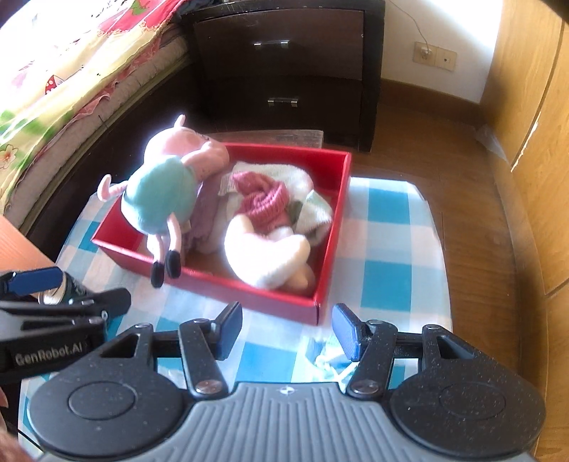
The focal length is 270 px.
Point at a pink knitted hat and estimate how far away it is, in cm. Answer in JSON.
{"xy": [265, 196], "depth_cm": 24.2}
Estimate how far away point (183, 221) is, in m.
0.23
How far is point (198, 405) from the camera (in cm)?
4.9
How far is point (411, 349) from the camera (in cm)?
8.2
